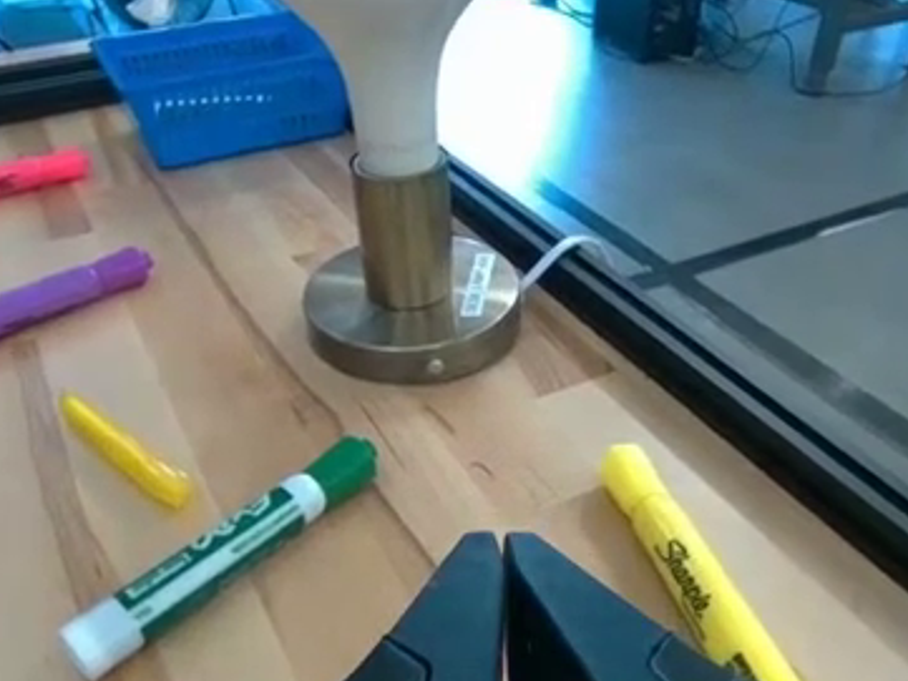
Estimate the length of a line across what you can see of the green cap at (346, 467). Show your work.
Physical size ≈ 2.4 cm
Endpoints: (317, 483), (375, 452)
Size in pixels = √((375 - 317)² + (483 - 452)²) = 66 px
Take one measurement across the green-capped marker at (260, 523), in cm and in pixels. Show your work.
Physical size ≈ 11.9 cm
Endpoints: (73, 658), (372, 444)
Size in pixels = √((372 - 73)² + (658 - 444)²) = 368 px
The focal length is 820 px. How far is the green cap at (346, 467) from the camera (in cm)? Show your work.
Distance from the camera = focal length · physical size / size in pixels = 820 · 2.4 / 66 = 29.8 cm
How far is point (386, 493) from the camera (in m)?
0.301
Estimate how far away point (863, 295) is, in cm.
198.3
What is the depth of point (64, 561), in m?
0.279
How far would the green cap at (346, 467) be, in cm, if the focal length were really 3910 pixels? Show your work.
Distance from the camera = focal length · physical size / size in pixels = 3910 · 2.4 / 66 = 142.2 cm
